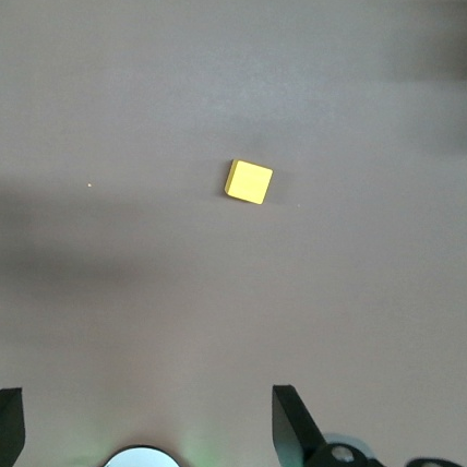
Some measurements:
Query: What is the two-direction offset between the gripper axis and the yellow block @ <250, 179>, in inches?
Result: In the gripper's frame, pointing the fingers straight at the yellow block @ <250, 179> calls for a shift of 4.6 inches to the right and 3.7 inches up.
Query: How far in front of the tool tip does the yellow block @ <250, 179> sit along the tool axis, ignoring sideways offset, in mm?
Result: The along-axis distance from the fingertips to the yellow block @ <250, 179> works out to 424 millimeters.
